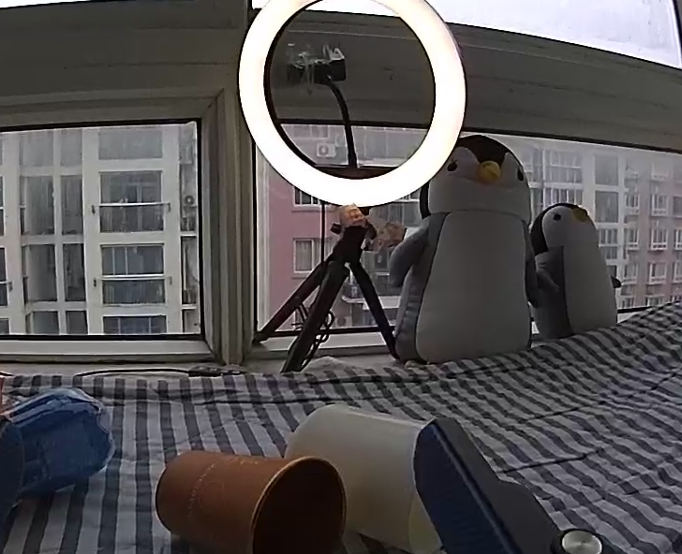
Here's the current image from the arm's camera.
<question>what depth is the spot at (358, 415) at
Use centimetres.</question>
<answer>32.7 centimetres.</answer>
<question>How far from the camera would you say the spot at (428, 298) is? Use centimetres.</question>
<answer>It's roughly 70.3 centimetres from the lens.</answer>
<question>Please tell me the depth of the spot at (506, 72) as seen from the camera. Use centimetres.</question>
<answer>Maybe 75.6 centimetres.</answer>
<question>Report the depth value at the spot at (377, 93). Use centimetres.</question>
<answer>Somewhere near 68.6 centimetres.</answer>
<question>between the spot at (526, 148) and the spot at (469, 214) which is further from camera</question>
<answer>The spot at (526, 148) sits farther back.</answer>
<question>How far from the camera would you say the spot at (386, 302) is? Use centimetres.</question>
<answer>Roughly 72.5 centimetres from the viewpoint.</answer>
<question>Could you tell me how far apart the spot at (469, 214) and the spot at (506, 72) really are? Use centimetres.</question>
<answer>23.0 centimetres or so.</answer>
